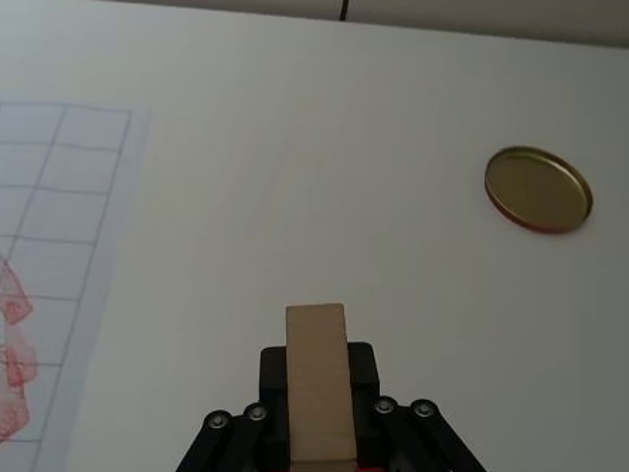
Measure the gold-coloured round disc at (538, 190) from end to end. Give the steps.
True size ~ 6.4 cm
Endpoints: (488, 166), (587, 215)
Size in the image = sqrt((587 - 488)**2 + (215 - 166)**2) = 110 px
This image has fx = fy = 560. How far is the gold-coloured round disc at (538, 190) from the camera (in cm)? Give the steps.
Depth = focal length * true size / size in the image = 560 * 6.4 / 110 = 32.6 cm
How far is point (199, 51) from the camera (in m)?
0.381
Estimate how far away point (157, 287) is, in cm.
27.4
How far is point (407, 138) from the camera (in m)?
0.356
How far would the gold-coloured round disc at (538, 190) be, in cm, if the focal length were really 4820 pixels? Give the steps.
Depth = focal length * true size / size in the image = 4820 * 6.4 / 110 = 280.4 cm
